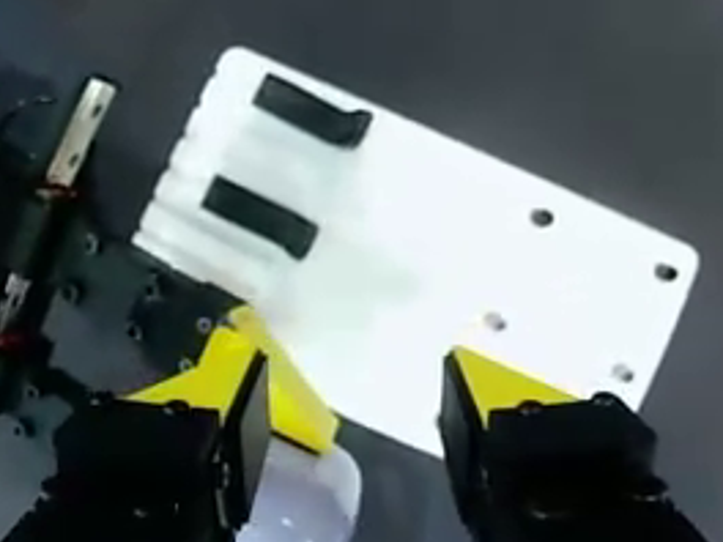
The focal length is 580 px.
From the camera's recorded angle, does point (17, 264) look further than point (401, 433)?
No

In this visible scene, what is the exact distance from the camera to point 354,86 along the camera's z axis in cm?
30.7

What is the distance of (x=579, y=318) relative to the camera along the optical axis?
0.295m

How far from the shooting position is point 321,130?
292mm

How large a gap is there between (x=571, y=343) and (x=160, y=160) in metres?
0.250

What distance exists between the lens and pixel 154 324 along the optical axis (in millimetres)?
136

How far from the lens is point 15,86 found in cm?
32.4

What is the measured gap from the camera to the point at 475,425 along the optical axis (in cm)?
9.4

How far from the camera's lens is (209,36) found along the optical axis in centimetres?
31.3

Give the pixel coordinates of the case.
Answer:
[297,510]

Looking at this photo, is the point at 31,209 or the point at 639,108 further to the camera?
the point at 639,108

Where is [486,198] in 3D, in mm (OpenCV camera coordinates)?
(65, -37, 298)

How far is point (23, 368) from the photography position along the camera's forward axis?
142mm

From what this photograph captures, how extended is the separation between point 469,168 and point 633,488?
24.0 centimetres

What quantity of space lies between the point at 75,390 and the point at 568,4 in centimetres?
31.3

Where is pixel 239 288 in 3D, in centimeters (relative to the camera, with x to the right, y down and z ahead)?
(-6.6, 1.1, 31.2)

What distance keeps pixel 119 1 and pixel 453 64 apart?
215mm
